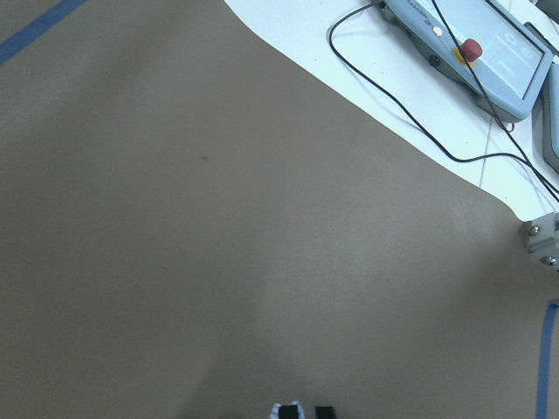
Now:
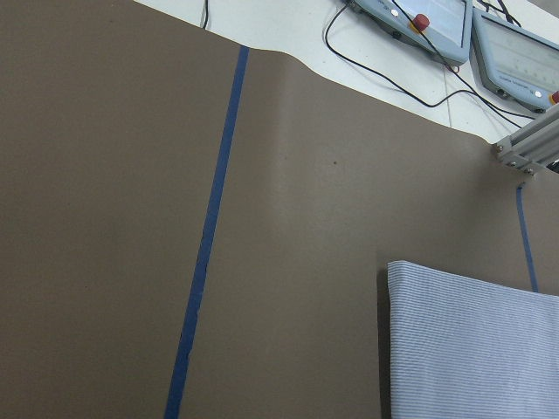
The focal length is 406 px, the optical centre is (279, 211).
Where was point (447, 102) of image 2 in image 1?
[483, 162]
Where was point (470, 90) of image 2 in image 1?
[522, 157]
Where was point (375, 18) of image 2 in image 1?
[411, 35]
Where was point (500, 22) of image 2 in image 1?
out of view
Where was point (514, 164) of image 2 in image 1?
[552, 263]
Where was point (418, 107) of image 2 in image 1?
[437, 155]
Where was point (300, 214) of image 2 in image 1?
[71, 217]
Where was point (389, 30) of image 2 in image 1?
[427, 54]
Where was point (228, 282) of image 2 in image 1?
out of view
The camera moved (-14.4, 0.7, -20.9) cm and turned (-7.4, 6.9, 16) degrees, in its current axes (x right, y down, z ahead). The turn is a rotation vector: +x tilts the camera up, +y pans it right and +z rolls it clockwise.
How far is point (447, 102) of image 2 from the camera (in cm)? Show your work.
Match in image 1: (483, 162)
Lens distortion: small
Without the rotation = (483, 162) rotated by (7.4, -6.9, -16) degrees = (403, 65)
Shift in x = 403 − 447 = -44 px
Pixels from centre = 403 − 279 = 124 px
Depth = (focal length × move right − pixels from centre × move ahead) / shift = (406 × (-14.4) − 124 × (-20.9)) / (-44) = (-5846.4 − (-2591.6)) / (-44) = -3254.8 / (-44) = 74.0 cm
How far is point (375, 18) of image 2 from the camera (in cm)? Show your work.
Match in image 1: (411, 35)
Lens distortion: small
Without the rotation = (411, 35) rotated by (7.4, -6.9, -16) degrees = (304, -50)
Shift in x = 304 − 375 = -71 px
Pixels from centre = 304 − 279 = 25 px
Depth = (focal length × move right − pixels from centre × move ahead) / shift = (406 × (-14.4) − 25 × (-20.9)) / (-71) = (-5846.4 − (-522.5)) / (-71) = -5323.9 / (-71) = 75.0 cm
